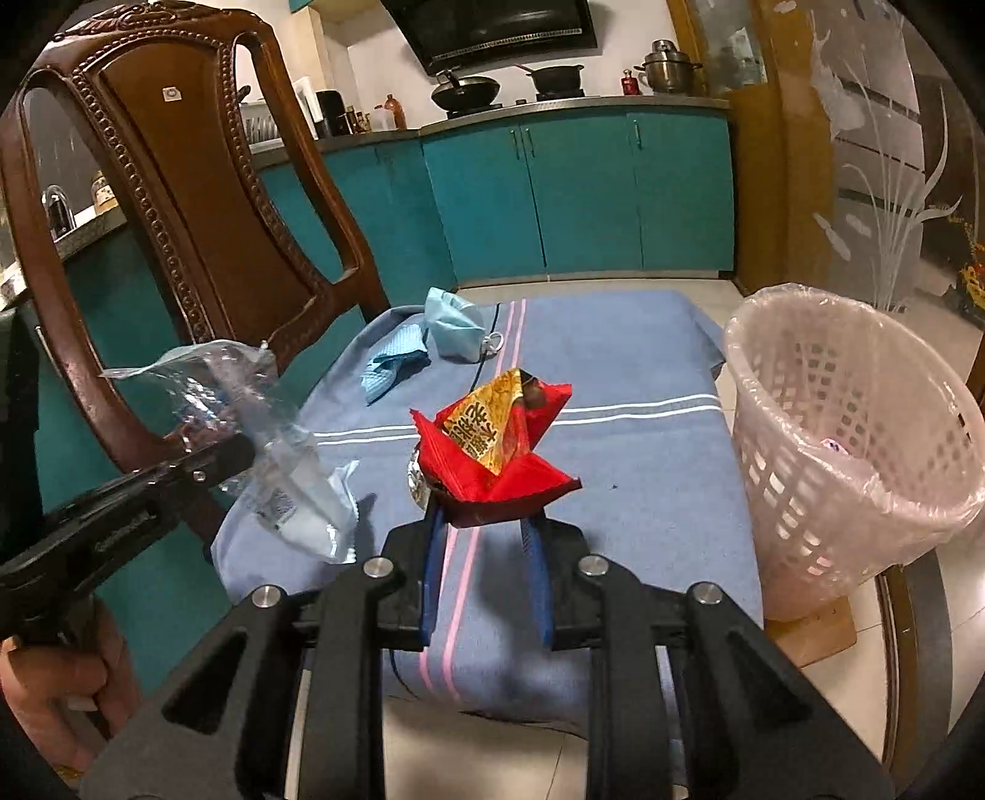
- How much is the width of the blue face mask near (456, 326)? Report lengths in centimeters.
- roughly 6.0 cm
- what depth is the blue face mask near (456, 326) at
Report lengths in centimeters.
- roughly 37.0 cm
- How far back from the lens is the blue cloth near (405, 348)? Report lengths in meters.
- roughly 0.389 m
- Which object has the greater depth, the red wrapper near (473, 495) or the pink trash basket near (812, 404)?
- the pink trash basket
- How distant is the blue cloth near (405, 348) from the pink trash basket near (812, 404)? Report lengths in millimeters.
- roughly 468 mm
